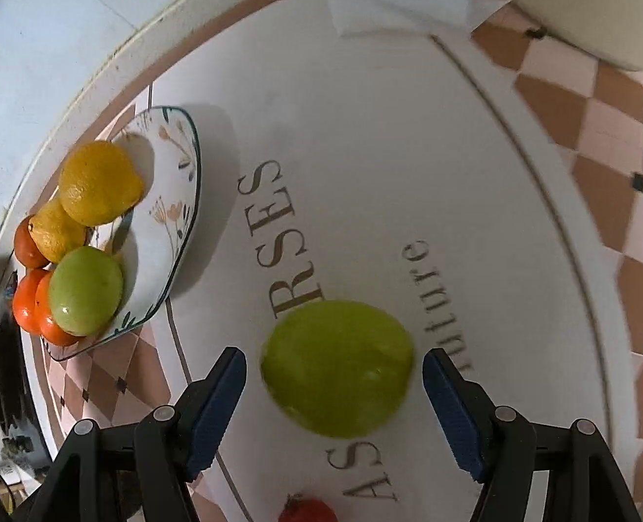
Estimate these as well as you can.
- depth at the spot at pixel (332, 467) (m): 0.131
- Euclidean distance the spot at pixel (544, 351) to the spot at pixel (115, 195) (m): 0.263
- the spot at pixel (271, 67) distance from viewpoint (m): 0.181
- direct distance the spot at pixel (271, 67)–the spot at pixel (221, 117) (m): 0.050
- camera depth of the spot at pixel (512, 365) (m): 0.113
